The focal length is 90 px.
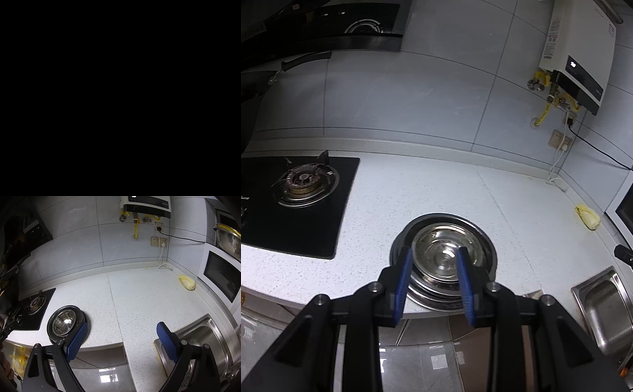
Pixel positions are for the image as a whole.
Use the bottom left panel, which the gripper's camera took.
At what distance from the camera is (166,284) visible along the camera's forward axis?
21.81 inches

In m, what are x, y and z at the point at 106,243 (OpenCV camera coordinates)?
(-0.103, -0.392, 0.579)

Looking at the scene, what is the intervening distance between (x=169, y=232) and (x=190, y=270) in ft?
1.265

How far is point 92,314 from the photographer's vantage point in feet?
1.326

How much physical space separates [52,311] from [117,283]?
0.441m

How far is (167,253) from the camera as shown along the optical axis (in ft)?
2.340

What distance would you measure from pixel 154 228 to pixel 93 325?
0.794 meters

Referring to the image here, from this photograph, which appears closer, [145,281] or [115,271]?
[145,281]

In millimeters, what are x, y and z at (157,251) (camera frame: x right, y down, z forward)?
(317, -403, 691)

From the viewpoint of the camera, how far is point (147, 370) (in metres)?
0.213

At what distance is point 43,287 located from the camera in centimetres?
63.0

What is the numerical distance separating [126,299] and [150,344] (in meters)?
0.250

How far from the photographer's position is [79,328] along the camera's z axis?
0.316ft

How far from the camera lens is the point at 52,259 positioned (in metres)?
0.529

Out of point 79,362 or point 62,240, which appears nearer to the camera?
point 62,240

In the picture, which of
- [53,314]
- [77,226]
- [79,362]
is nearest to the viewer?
[53,314]

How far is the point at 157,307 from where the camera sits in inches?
16.20
